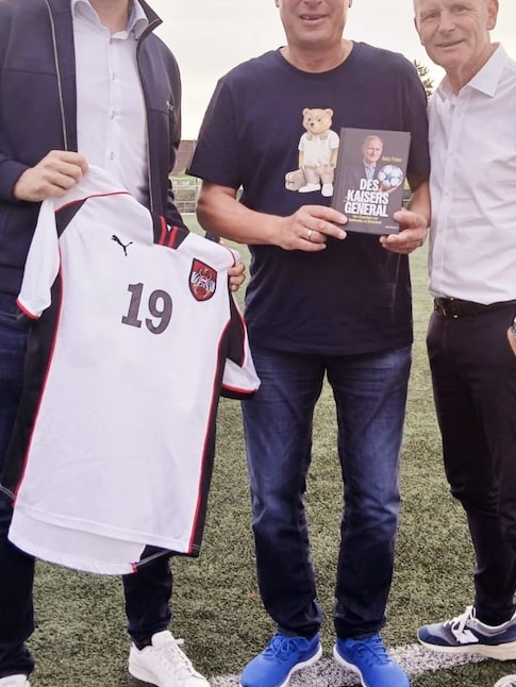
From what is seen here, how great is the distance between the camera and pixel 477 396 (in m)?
2.30

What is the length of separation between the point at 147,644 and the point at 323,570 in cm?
97

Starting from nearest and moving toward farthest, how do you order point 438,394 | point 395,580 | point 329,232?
point 329,232 → point 438,394 → point 395,580

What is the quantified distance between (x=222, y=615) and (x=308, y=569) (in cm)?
55

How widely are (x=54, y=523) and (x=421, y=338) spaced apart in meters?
6.41

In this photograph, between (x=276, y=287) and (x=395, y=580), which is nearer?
(x=276, y=287)

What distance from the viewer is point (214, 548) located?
3574mm

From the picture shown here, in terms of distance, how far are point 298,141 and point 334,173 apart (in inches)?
6.1

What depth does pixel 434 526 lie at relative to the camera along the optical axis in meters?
3.74

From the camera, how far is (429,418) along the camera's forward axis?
540cm

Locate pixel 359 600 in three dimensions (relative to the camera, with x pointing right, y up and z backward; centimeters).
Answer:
(32, -80, -261)

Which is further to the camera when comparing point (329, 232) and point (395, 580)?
point (395, 580)

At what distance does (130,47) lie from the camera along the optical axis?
228 centimetres

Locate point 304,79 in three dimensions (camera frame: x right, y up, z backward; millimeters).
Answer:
(137, 774, -2328)

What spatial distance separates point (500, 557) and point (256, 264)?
48.8 inches

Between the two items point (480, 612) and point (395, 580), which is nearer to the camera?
point (480, 612)

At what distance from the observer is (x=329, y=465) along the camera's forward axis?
4.54 metres

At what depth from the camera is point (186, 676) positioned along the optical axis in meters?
2.47

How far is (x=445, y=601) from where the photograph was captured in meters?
3.09

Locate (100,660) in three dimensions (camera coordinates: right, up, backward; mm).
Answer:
(-507, -1019, -2734)

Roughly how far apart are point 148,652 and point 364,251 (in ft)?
4.58

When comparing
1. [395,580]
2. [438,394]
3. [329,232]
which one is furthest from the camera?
[395,580]

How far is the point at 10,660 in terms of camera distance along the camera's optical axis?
2404mm
